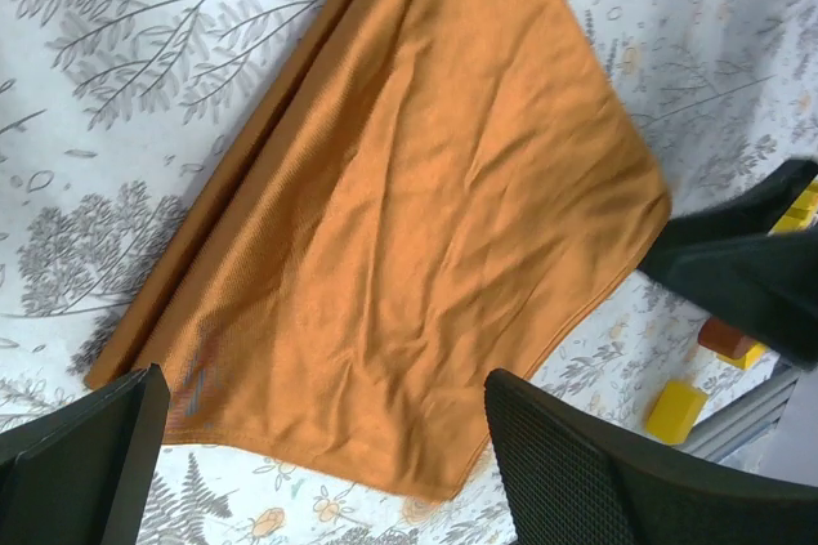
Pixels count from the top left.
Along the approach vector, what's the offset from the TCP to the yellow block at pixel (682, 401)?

approx. 15.7 centimetres

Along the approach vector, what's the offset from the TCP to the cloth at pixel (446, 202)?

approx. 11.8 centimetres

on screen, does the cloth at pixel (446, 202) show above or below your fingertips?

above

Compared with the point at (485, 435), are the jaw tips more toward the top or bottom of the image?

top

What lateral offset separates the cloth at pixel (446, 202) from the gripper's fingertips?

5.6 centimetres to the right

